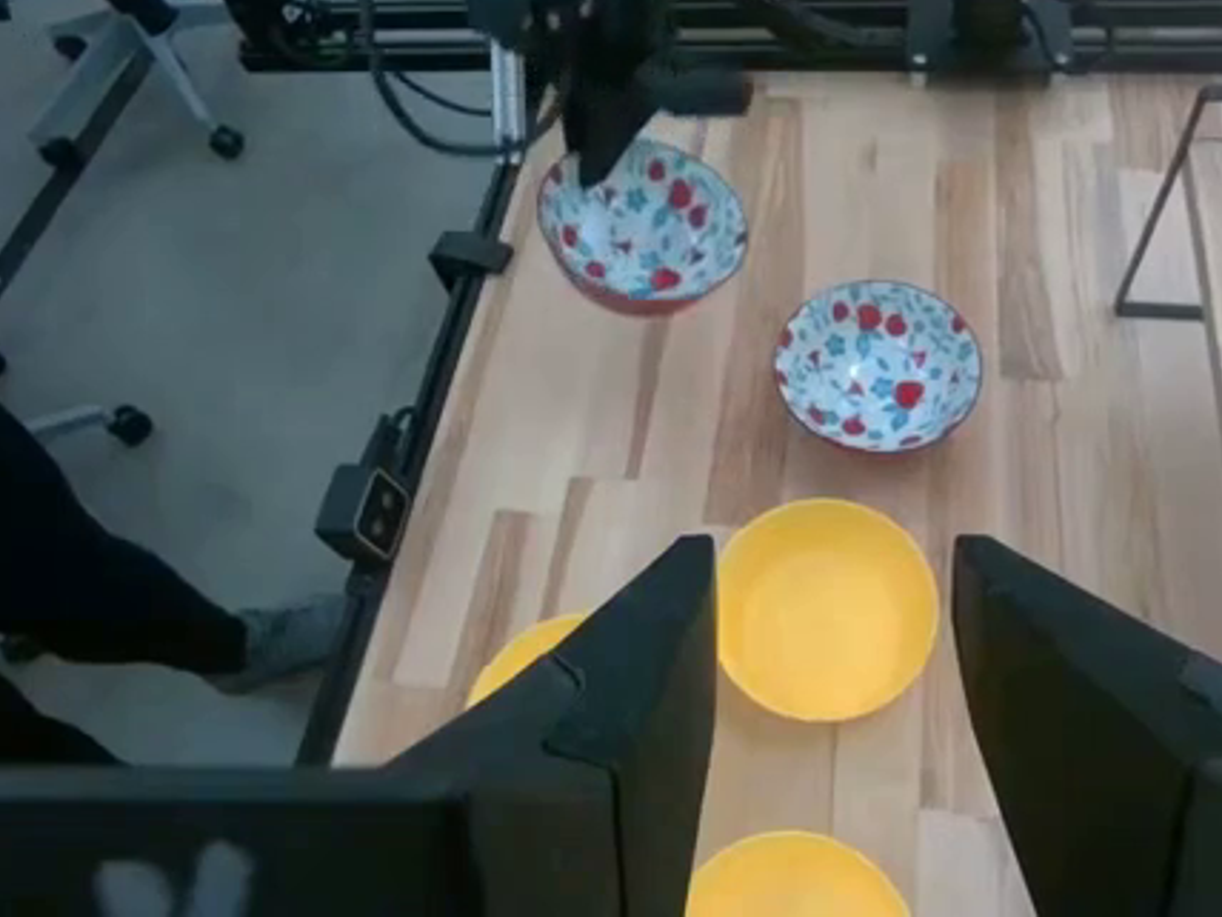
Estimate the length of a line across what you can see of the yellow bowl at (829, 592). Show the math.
Physical size ≈ 11.5 cm
Opposite edges: (829, 501), (829, 718)
Apparent size = 718 - 501 = 217 px
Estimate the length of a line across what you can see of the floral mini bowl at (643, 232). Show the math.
Physical size ≈ 11.4 cm
Opposite edges: (552, 251), (740, 205)
Apparent size = √((740 - 552)² + (251 - 205)²) = 194 px
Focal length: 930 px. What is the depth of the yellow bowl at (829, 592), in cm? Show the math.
Distance from the camera = focal length · physical size / apparent size = 930 · 11.5 / 217 = 49.3 cm
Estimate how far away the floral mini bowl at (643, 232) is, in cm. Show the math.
Distance from the camera = focal length · physical size / apparent size = 930 · 11.4 / 194 = 54.6 cm
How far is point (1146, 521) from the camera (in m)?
0.534
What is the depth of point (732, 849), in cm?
42.6
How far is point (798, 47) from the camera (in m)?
0.745
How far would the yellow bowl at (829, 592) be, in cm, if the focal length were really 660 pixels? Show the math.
Distance from the camera = focal length · physical size / apparent size = 660 · 11.5 / 217 = 35.0 cm
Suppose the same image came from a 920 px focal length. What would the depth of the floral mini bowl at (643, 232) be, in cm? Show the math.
Distance from the camera = focal length · physical size / apparent size = 920 · 11.4 / 194 = 54.1 cm
